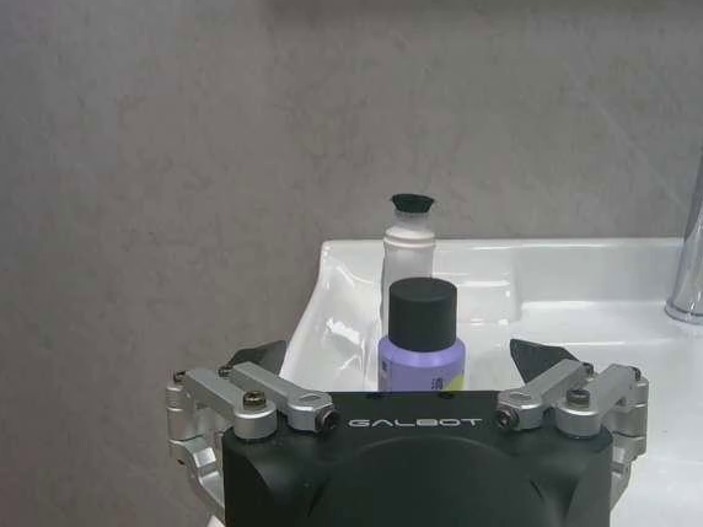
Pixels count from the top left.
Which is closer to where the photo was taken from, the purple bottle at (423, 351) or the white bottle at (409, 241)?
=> the purple bottle
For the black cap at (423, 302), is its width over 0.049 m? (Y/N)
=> N
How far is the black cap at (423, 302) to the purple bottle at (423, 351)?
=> 0.024 m
